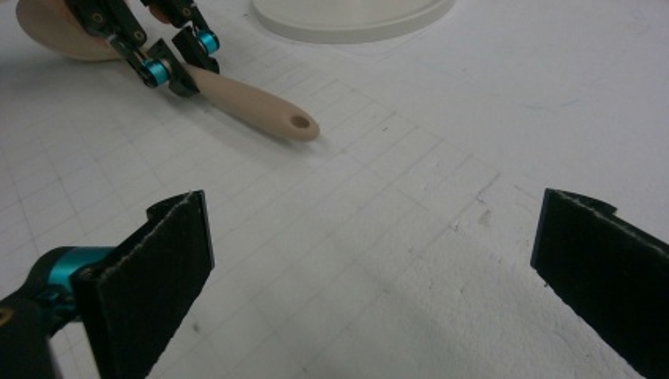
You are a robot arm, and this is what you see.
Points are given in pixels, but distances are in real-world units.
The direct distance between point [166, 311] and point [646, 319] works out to 4 in.
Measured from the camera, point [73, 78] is 12 in away.
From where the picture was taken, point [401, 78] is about 10 in away.
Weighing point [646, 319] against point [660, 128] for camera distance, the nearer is point [646, 319].
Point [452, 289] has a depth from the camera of 6 in.
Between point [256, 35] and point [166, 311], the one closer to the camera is point [166, 311].
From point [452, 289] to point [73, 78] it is 14 in.
